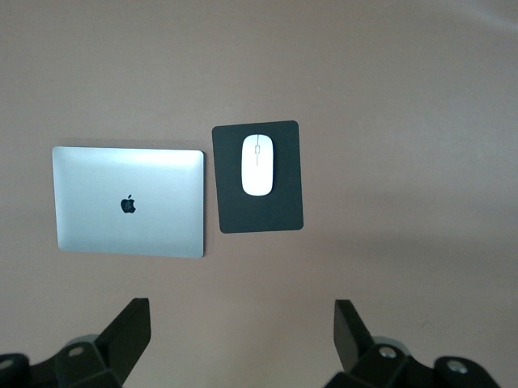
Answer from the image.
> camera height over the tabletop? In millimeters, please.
606mm
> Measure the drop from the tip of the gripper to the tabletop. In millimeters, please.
452mm
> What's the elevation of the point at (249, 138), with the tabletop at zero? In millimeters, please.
16mm
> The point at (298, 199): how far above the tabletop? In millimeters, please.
0mm
